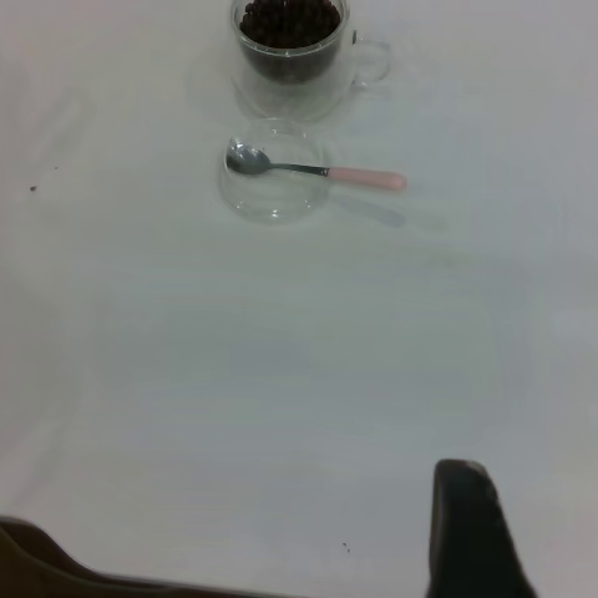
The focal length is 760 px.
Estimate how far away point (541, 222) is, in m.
0.547
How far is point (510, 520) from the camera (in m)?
0.451
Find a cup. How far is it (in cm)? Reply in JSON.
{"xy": [298, 84], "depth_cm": 56.9}
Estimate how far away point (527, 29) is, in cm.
63.5
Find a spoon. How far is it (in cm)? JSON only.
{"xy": [244, 158], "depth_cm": 57.4}
